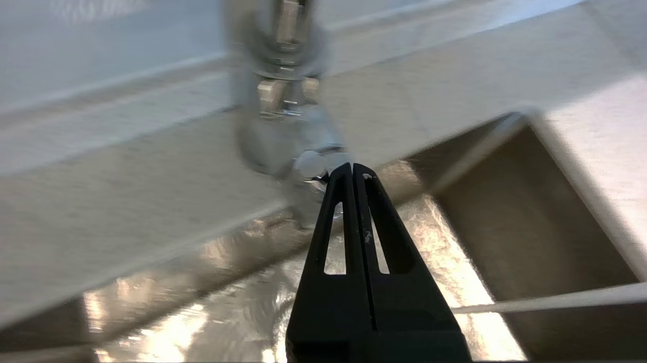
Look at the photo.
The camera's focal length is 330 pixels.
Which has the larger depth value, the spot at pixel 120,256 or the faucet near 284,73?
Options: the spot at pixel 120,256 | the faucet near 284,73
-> the spot at pixel 120,256
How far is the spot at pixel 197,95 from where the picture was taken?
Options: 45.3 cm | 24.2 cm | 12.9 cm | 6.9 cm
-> 24.2 cm
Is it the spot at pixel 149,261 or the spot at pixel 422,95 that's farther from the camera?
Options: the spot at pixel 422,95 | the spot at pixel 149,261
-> the spot at pixel 422,95
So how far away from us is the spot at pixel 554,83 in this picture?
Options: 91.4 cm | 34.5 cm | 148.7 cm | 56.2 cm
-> 34.5 cm
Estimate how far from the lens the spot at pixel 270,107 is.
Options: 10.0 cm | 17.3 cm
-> 17.3 cm
